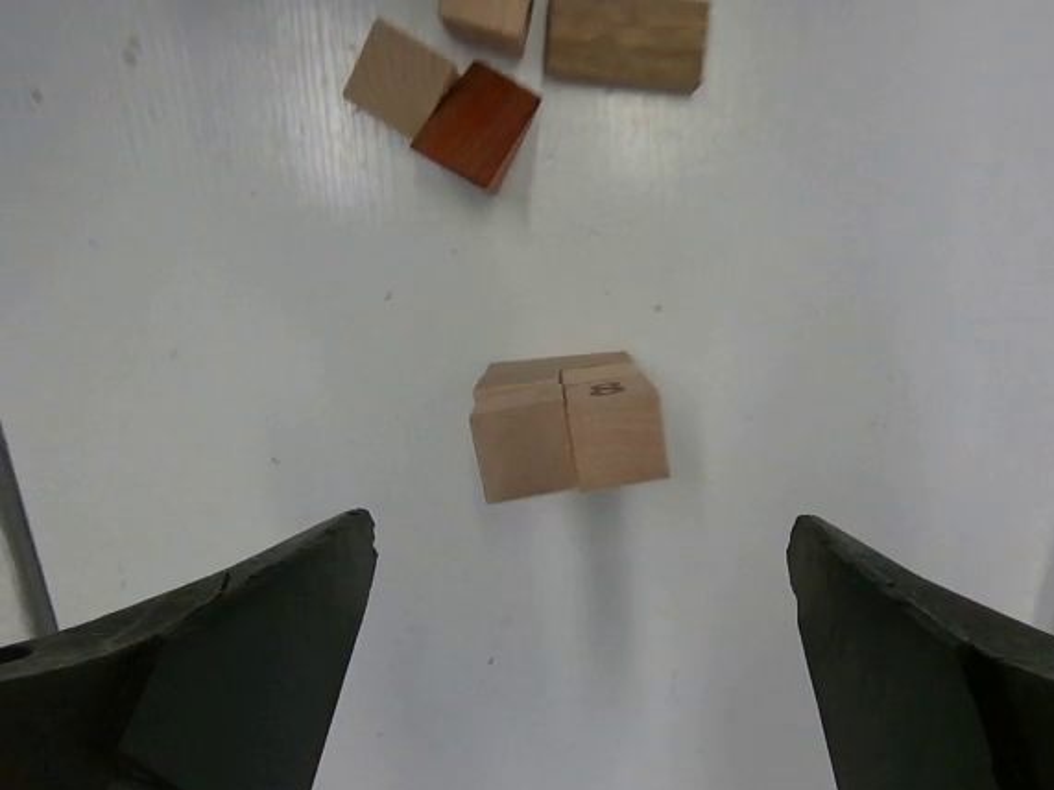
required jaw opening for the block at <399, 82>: 3.1 cm
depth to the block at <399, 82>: 25.4 cm
